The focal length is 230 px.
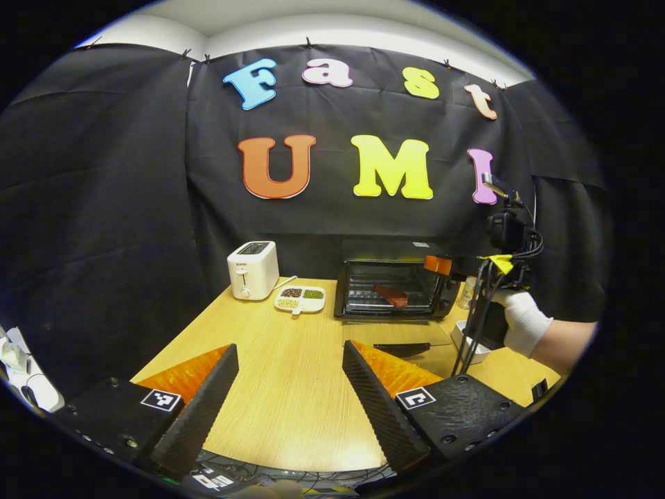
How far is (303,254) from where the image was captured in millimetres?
842

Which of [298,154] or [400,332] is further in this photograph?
[298,154]

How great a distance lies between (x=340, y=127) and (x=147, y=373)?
3.443ft

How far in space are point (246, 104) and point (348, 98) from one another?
425mm

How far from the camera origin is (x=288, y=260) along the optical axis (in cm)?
84.4

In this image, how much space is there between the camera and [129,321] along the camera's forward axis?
49.6cm

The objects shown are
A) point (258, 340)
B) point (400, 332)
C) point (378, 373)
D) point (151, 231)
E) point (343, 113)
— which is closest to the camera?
point (378, 373)

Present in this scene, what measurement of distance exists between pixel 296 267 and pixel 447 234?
25.49 inches

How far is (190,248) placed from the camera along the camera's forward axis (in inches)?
29.26

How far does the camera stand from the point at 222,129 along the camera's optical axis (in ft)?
2.246

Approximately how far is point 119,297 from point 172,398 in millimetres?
770

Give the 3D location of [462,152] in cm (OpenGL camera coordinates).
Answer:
(60.2, 47.9, -77.2)

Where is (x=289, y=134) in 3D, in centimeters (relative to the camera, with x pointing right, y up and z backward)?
(-14.5, 51.2, -74.2)

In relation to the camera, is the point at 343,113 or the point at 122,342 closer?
the point at 122,342

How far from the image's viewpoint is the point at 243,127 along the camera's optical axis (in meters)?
0.712

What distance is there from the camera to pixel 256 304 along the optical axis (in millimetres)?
606

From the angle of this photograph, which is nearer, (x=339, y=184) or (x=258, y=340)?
(x=258, y=340)

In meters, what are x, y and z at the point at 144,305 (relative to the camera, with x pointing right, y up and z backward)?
(-0.670, -0.236, -0.561)

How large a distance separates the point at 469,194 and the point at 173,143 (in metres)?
1.228

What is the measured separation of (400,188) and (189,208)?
2.731ft

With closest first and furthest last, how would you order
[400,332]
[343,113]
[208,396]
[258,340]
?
[208,396] < [258,340] < [400,332] < [343,113]

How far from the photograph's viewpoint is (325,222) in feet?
2.704

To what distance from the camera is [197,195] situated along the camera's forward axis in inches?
29.25
